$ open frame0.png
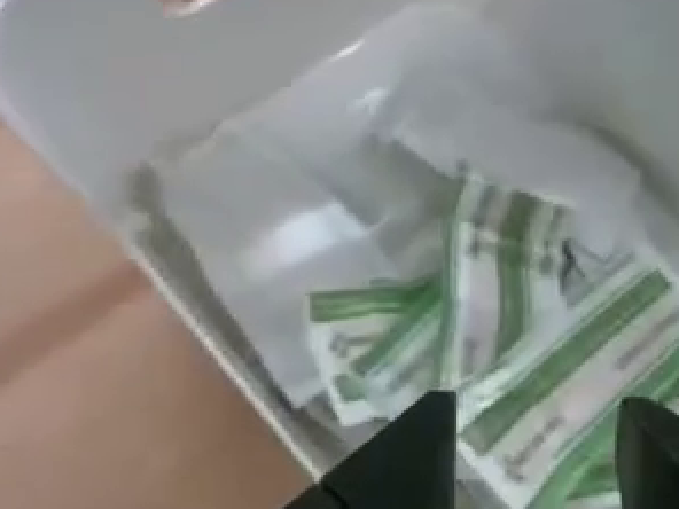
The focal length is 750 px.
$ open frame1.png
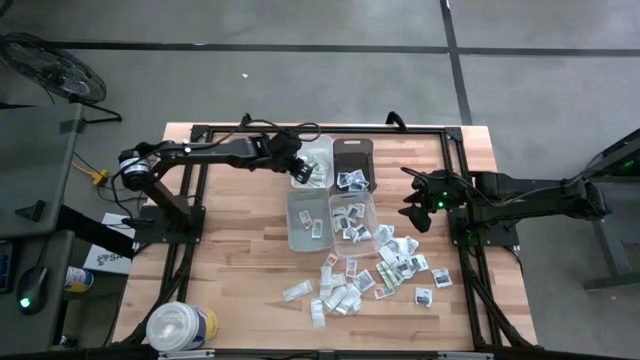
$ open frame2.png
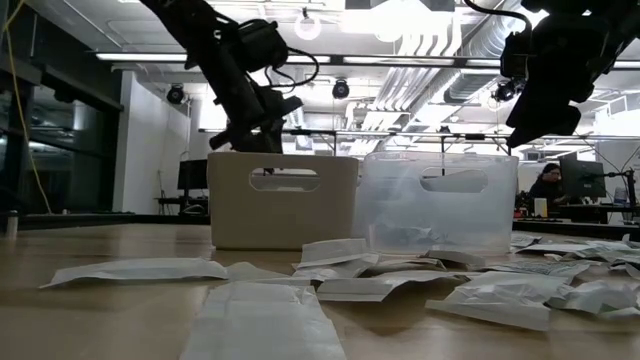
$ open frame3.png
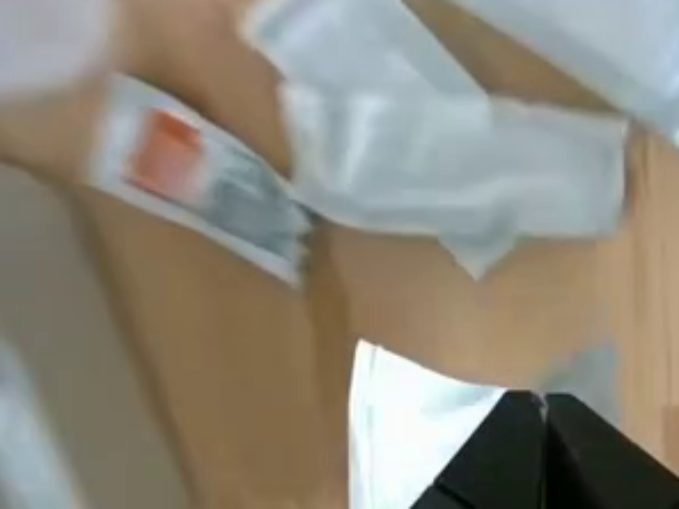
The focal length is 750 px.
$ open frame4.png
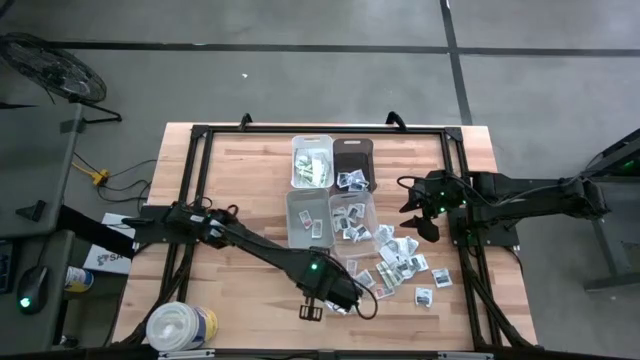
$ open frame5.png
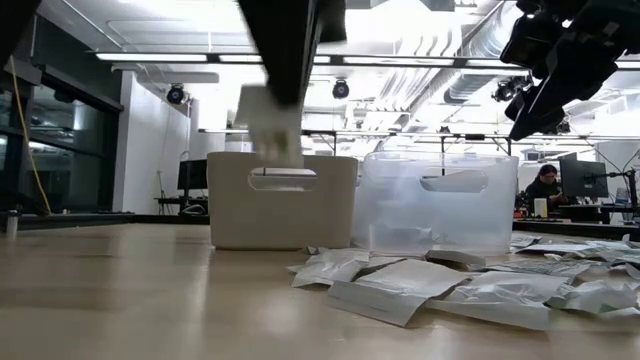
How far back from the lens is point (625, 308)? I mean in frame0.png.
about 0.187 m
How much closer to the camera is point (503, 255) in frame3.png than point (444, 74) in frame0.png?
0.039 m
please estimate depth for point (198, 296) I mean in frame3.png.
about 0.208 m
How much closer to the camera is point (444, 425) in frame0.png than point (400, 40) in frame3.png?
0.084 m
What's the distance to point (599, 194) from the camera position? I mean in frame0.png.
about 0.205 m
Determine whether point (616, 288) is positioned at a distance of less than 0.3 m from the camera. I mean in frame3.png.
yes
